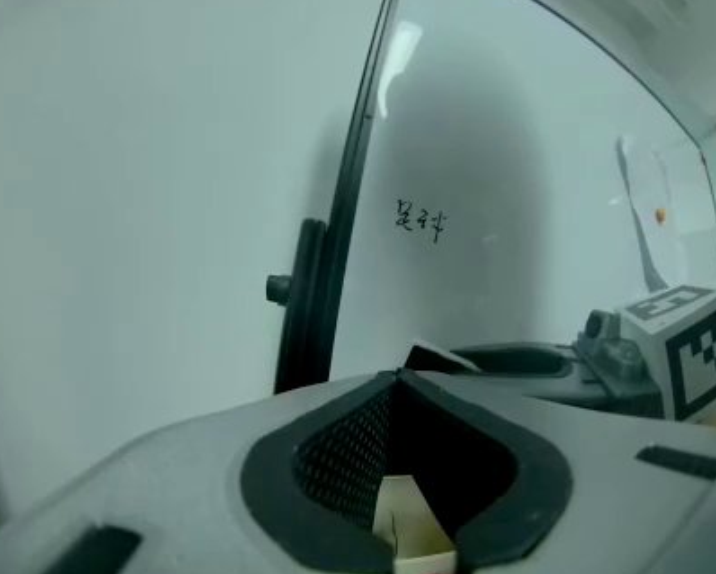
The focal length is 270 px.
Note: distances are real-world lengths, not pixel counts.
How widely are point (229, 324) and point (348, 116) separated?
0.683 ft

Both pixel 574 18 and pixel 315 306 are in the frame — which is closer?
pixel 315 306

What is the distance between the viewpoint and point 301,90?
21.3cm

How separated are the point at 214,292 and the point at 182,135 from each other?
0.140m

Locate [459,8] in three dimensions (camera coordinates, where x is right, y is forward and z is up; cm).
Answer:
(14.1, 24.9, 39.8)

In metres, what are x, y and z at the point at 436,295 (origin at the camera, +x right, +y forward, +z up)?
(0.068, 0.234, -0.009)

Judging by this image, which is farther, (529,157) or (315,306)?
(529,157)

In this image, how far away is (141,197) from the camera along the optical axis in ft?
0.622

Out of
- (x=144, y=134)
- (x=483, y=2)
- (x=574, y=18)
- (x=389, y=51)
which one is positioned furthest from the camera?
(x=574, y=18)

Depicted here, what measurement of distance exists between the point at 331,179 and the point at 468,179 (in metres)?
0.137

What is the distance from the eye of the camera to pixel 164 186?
7.60 inches

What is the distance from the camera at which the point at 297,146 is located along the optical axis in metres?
0.213

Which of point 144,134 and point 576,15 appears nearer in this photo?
point 144,134

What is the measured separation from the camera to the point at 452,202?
23.8 centimetres

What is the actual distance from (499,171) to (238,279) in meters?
0.275

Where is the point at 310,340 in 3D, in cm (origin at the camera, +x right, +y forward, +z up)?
(-3.6, 20.9, -4.1)

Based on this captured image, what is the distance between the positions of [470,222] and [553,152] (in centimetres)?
17.9

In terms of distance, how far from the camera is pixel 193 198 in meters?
0.199

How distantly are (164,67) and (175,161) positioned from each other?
0.370 feet

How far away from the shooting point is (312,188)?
8.48 inches

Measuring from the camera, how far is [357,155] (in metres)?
0.220

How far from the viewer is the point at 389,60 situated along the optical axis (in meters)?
0.227

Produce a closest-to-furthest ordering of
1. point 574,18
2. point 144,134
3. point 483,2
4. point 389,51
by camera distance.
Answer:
point 144,134 < point 389,51 < point 483,2 < point 574,18
